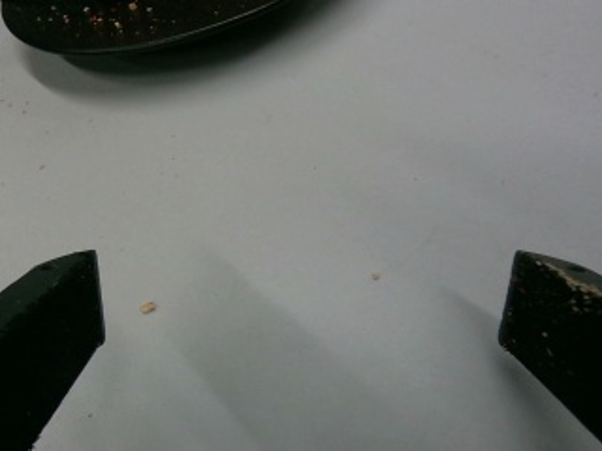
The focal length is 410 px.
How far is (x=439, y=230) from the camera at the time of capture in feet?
0.41

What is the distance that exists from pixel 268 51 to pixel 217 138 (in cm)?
5.6

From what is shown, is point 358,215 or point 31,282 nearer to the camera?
point 31,282

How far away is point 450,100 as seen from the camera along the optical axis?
15.5cm

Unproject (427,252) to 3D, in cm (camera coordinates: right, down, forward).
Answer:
(3.6, 0.8, 12.2)

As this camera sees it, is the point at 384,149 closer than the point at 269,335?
No

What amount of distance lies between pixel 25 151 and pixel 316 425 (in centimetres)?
16.6

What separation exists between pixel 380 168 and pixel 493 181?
34 mm

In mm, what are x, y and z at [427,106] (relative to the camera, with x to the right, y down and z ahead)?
(46, -44, 155)

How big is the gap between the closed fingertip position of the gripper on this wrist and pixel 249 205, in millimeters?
33

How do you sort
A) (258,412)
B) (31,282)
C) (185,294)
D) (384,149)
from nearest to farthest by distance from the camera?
(31,282) → (258,412) → (185,294) → (384,149)

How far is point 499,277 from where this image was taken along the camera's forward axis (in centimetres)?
11.5

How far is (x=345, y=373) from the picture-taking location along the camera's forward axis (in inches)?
4.16

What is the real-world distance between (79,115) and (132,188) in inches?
2.37

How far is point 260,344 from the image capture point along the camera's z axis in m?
0.11

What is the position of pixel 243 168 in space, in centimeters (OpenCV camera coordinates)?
(-2.1, -2.1, 14.9)

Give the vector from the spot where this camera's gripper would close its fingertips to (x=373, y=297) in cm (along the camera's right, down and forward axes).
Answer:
(2.2, 1.4, 0.3)

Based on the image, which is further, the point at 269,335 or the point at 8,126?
the point at 8,126

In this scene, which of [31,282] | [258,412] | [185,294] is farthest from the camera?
[185,294]

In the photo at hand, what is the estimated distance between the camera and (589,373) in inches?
2.76

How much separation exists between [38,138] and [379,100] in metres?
0.15

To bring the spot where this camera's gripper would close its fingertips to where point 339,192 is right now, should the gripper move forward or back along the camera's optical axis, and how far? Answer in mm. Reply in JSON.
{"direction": "forward", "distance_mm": 25}

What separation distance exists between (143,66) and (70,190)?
0.254ft

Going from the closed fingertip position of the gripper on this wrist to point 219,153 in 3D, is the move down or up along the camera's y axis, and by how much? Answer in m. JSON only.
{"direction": "up", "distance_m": 0.034}

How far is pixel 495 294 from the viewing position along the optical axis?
0.11 m

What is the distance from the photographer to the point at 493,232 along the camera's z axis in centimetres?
12.3

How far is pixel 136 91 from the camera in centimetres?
18.3
